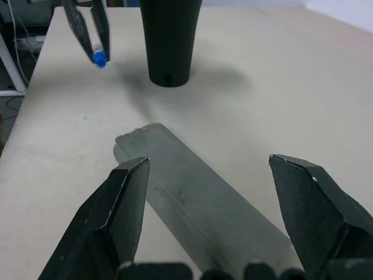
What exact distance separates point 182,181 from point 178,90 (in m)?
0.165

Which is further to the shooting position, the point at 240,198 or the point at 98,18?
the point at 98,18

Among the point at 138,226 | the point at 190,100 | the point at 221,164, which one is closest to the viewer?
the point at 138,226

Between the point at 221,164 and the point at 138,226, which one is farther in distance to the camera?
the point at 221,164

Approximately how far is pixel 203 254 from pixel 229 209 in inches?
1.34

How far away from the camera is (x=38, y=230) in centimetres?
16.2

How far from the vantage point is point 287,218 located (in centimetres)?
8.6

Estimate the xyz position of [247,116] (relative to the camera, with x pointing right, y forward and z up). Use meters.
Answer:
(0.076, 0.275, 0.028)

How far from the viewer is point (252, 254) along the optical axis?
13.7 cm

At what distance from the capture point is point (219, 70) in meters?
0.355

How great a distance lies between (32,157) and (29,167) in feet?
0.040

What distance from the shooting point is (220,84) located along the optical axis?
325 mm

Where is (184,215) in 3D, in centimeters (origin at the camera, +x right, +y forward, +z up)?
(0.1, 15.2, -5.0)

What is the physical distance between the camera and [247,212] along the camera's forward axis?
6.22 inches

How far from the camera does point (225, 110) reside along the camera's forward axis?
281 mm

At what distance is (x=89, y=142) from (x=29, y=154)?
54 millimetres

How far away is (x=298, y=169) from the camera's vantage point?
80mm
